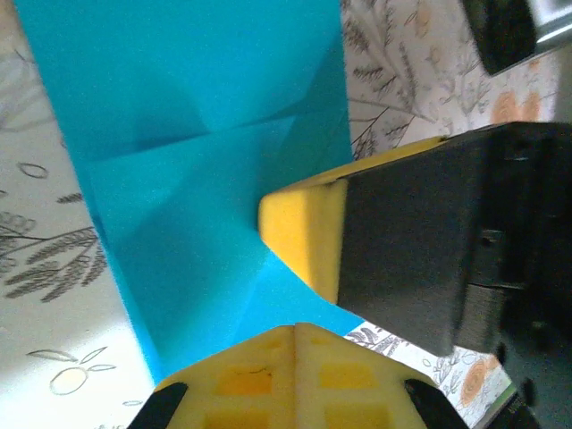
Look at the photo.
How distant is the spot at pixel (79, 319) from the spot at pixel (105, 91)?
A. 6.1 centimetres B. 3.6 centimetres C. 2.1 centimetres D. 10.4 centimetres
A. 6.1 centimetres
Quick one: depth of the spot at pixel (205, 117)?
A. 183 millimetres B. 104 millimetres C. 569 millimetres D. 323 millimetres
B. 104 millimetres
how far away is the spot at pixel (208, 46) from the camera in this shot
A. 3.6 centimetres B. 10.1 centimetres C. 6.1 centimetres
B. 10.1 centimetres
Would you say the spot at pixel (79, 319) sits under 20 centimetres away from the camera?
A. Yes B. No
A. Yes
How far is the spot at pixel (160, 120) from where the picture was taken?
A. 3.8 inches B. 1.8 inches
A. 3.8 inches
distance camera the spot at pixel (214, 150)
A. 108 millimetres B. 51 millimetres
A. 108 millimetres
